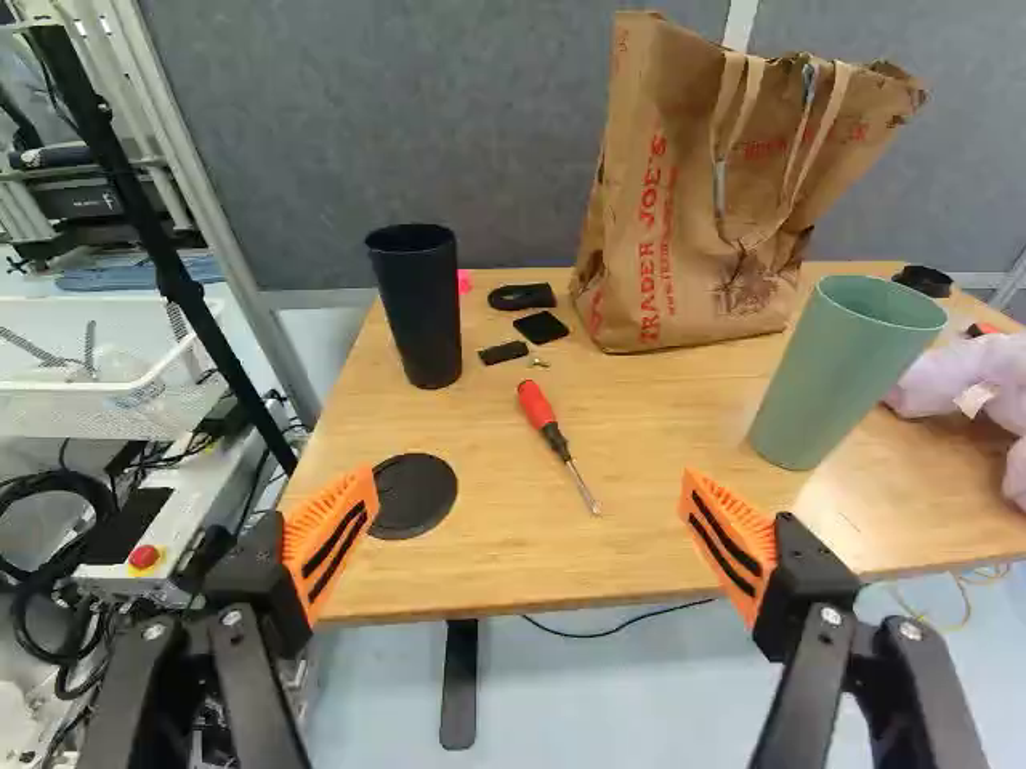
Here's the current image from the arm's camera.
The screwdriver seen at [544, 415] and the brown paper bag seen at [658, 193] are 11.4 inches apart.
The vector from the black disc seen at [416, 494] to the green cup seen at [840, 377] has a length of 14.4 inches.
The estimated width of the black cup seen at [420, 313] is 3.0 inches.
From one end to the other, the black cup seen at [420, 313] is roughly 7.2 inches.
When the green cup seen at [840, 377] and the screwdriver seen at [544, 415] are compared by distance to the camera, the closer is the green cup.
